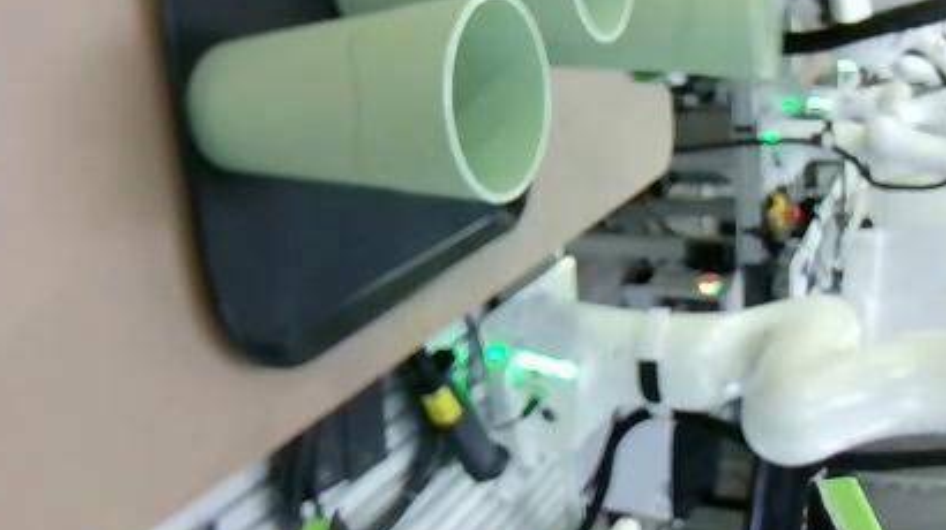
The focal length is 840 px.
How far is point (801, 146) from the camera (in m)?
2.139
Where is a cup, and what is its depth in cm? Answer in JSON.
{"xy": [418, 100], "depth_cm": 30.7}
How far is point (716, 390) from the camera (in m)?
0.882
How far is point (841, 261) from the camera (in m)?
2.578
